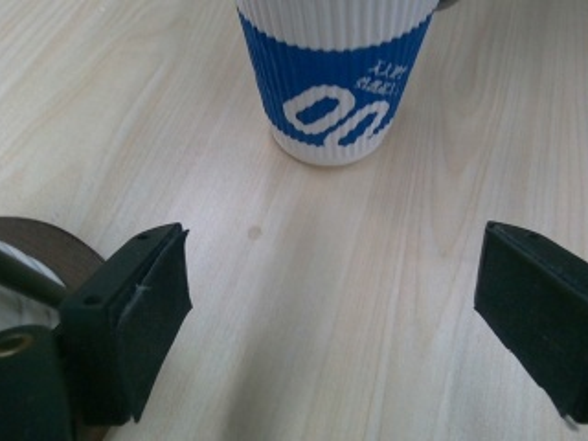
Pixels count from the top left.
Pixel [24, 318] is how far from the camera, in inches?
About 4.0 in.
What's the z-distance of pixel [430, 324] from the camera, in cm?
That's 16.1 cm.
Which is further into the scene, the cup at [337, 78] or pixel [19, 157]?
Looks like pixel [19, 157].
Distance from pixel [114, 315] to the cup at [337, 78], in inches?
roughly 4.0 in
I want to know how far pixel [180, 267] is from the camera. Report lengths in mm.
Roughly 91 mm.
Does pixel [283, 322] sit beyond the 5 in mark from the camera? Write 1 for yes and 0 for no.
1
